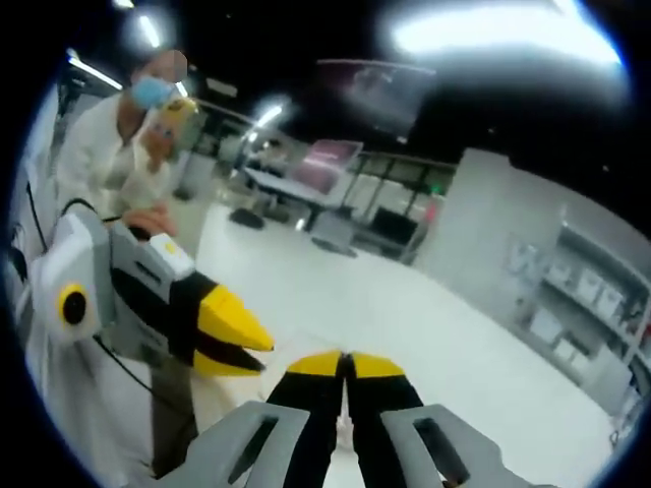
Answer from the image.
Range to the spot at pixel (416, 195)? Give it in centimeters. 393.9 centimeters, roughly.
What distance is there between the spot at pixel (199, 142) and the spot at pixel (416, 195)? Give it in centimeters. I get 426.2 centimeters.
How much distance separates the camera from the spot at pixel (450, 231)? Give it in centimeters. The camera is 273.0 centimeters from the spot at pixel (450, 231).
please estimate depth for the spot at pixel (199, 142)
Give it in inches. I'd say 117.0 inches.
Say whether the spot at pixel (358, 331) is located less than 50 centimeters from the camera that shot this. Yes
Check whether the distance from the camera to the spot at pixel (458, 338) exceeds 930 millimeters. No
